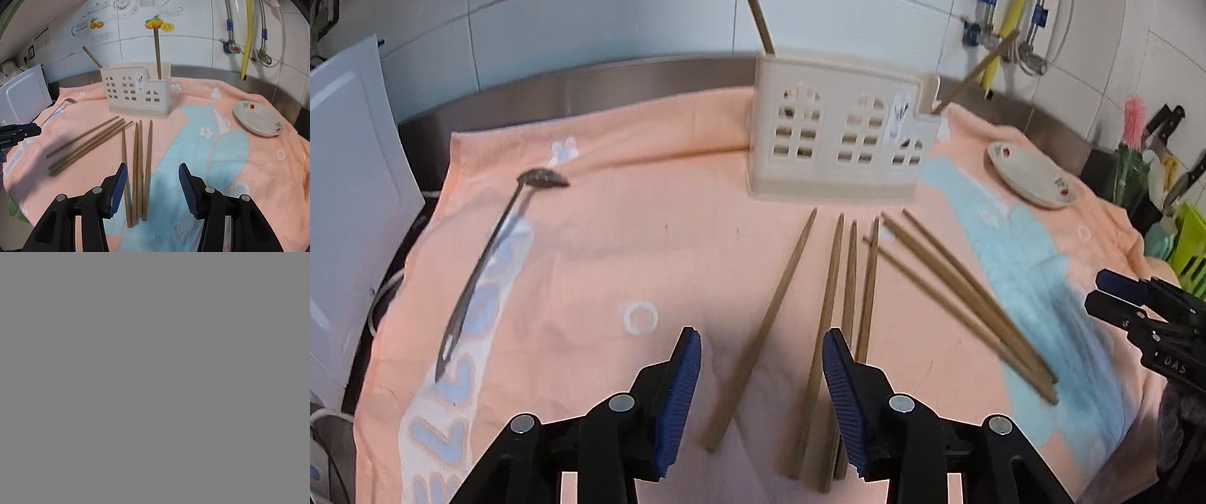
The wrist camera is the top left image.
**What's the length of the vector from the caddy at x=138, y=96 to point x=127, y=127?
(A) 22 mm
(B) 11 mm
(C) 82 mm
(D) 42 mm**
(C)

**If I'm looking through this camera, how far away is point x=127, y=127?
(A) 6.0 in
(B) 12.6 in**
(B)

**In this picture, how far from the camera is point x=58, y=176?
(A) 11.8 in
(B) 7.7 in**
(B)

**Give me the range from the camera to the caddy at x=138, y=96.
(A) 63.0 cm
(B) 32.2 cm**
(B)

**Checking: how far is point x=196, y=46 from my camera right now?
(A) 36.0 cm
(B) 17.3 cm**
(A)

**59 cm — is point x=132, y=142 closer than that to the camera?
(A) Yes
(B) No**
(A)

